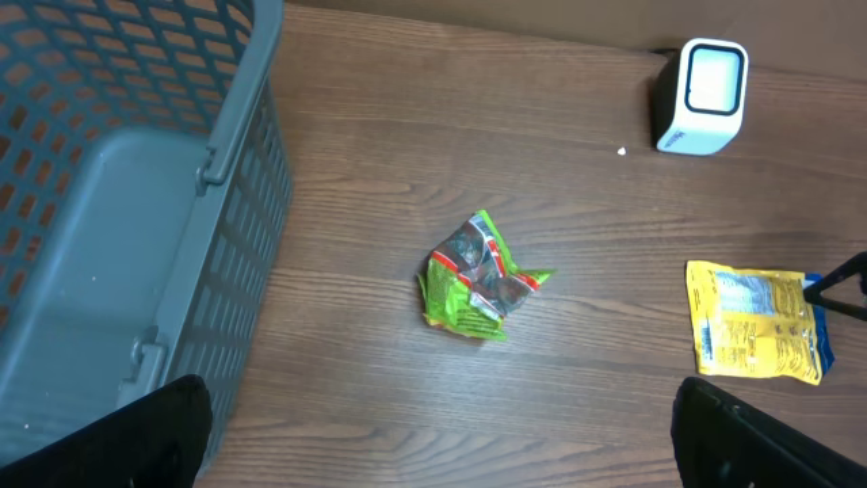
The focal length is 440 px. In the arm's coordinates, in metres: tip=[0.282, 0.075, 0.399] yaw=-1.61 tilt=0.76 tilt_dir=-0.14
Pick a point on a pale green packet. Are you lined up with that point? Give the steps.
Pale green packet: at (477, 285)
Going straight down, the gripper lands at: (395, 385)
Error right in the image ≈ 0.084 m
Error up in the image ≈ 0.107 m
Image right, in the arm's axes = (cos(yaw), sin(yaw)) = (cos(-1.61), sin(-1.61)) = (-0.039, -0.999)
Image up, in the arm's axes = (-sin(yaw), cos(yaw)) = (0.999, -0.039)
Move = error right * image right + error up * image up = 0.084 * (-0.039, -0.999) + 0.107 * (0.999, -0.039) = (0.104, -0.088) m
Target = tip + move = (0.282, 0.075) + (0.104, -0.088) = (0.386, -0.013) m
Length of the move = sqrt(0.104^2 + (-0.088)^2) = 0.136 m
Lined up (within 0.02 m)? 0.136 >= 0.02, so no
